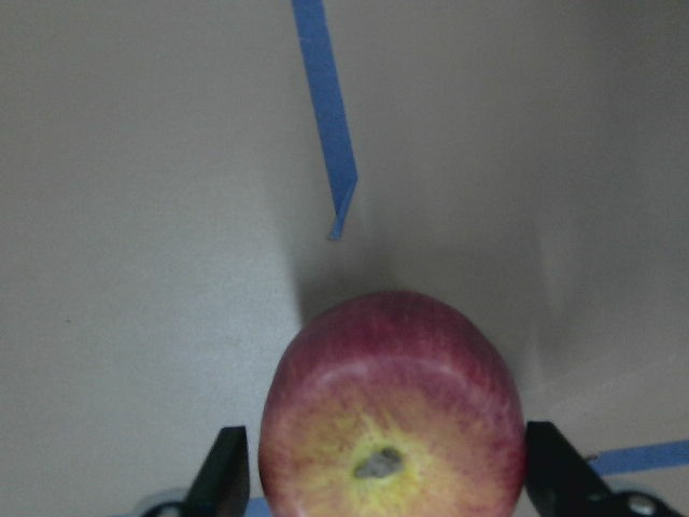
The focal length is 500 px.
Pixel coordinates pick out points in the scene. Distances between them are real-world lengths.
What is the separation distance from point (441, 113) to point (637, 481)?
0.490 feet

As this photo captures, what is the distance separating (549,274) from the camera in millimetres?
169

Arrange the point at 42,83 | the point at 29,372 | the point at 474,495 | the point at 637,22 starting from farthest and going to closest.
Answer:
1. the point at 29,372
2. the point at 42,83
3. the point at 637,22
4. the point at 474,495

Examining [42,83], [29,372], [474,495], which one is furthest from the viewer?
[29,372]

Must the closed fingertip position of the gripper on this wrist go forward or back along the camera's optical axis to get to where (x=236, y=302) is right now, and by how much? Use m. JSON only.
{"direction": "forward", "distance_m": 0.022}

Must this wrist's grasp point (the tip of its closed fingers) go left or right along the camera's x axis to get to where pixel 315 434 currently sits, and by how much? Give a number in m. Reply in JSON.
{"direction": "left", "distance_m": 0.019}

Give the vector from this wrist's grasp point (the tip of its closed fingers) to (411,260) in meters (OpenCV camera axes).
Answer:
(0.011, -0.057, 0.012)

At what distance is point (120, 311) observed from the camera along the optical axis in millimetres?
188

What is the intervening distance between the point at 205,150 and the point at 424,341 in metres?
0.103

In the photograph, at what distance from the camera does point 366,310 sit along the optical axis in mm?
136

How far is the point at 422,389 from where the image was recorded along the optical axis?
0.115 metres

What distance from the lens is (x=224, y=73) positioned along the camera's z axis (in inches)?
6.57

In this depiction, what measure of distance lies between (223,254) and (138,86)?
0.210 ft

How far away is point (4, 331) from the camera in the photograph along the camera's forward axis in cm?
19.6

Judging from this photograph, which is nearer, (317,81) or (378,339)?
(378,339)

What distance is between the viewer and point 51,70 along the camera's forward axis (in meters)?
0.173

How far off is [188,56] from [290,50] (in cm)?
3.4

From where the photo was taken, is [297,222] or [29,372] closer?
[297,222]

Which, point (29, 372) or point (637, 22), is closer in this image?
point (637, 22)

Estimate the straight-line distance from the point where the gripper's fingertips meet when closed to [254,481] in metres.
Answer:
0.068

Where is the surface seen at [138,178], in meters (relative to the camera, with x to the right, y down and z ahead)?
(-0.074, -0.028, 0.177)

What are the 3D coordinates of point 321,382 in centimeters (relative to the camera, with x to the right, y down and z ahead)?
(-0.6, 3.0, 11.9)

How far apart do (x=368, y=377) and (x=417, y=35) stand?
0.108 meters

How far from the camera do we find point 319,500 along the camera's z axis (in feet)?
0.351

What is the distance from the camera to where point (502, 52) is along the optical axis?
0.514 ft

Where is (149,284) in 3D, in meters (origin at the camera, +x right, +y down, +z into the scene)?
(-0.073, 0.010, 0.185)

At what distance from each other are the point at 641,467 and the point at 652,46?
0.470ft
